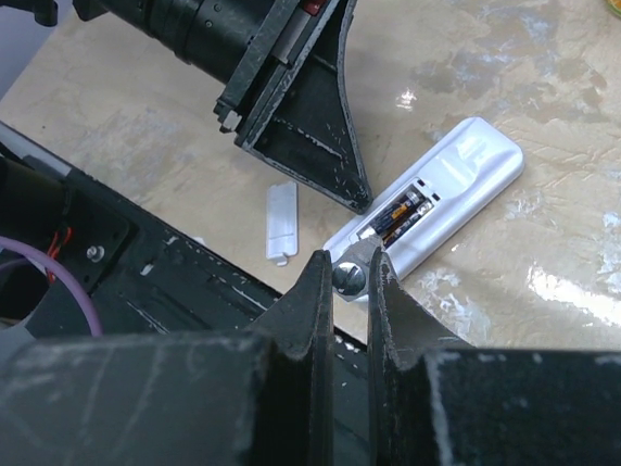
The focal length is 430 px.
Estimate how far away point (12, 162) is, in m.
0.339
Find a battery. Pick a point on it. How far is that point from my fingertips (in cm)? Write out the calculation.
Where the fingertips would meet: at (351, 263), depth: about 14.9 cm
Battery: at (396, 211), depth: about 25.2 cm
Forward = object depth - fingertip depth = 25.2 - 14.9 = 10.3 cm
Right of the fingertips: about 2.5 cm
Down from the fingertips: about -1.8 cm
Total distance = sqrt(forward^2 + right^2 + down^2) = sqrt(10.3^2 + 2.5^2 + (-1.8)^2) = 10.8 cm
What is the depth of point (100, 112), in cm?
43.2
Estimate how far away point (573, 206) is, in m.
0.237
